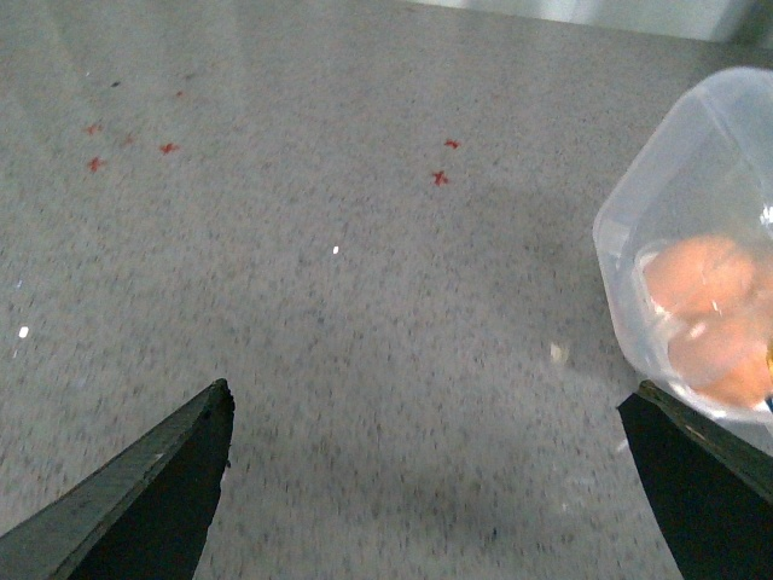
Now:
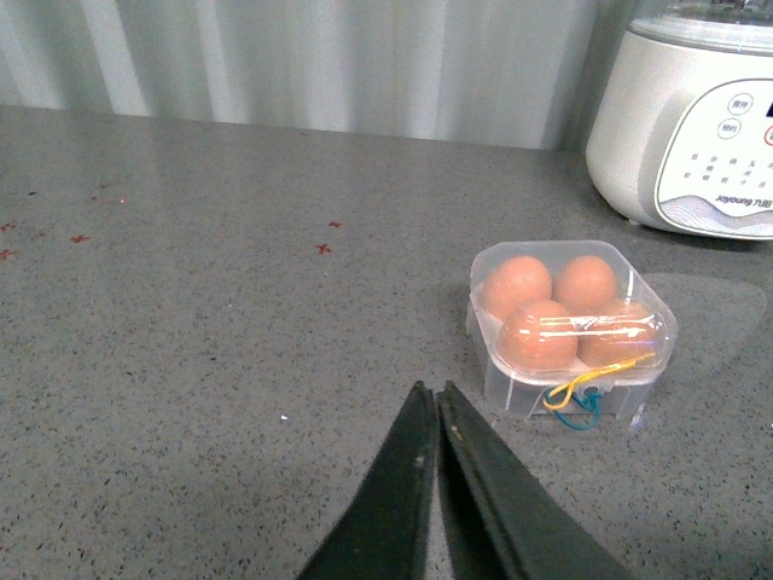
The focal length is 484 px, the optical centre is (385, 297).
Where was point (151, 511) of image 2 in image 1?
[265, 509]
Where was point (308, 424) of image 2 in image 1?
[430, 419]
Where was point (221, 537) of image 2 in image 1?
[340, 551]
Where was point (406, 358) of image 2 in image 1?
[541, 340]
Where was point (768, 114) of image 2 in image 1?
out of view
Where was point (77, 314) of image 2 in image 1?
[173, 249]
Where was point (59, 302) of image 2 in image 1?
[154, 231]
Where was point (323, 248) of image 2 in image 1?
[439, 177]
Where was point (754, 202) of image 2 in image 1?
out of view
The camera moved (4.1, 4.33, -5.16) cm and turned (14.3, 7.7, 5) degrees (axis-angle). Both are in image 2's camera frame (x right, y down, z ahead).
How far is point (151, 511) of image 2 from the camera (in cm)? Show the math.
Match in image 1: (265, 509)
Lens distortion: small
Corrected for the turn = (265, 509) rotated by (-14.3, -7.7, -5) degrees = (195, 706)
Disparity in y = 706 - 511 = 195 px
Pixels from centre = 706 - 297 = 409 px
Depth = (focal length * move down - pixels from centre * move ahead) / disparity = (484 * 4.33 - 409 * (-5.16)) / 195 = (2095.72 - (-2110.44)) / 195 = 4206.16 / 195 = 21.6 cm
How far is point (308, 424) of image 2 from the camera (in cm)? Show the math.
Match in image 1: (430, 419)
Lens distortion: small
Corrected for the turn = (430, 419) rotated by (-14.3, -7.7, -5) degrees = (383, 556)
Disparity in y = 556 - 424 = 132 px
Pixels from centre = 556 - 297 = 259 px
Depth = (focal length * move down - pixels from centre * move ahead) / disparity = (484 * 4.33 - 259 * (-5.16)) / 132 = (2095.72 - (-1336.44)) / 132 = 3432.16 / 132 = 26.0 cm
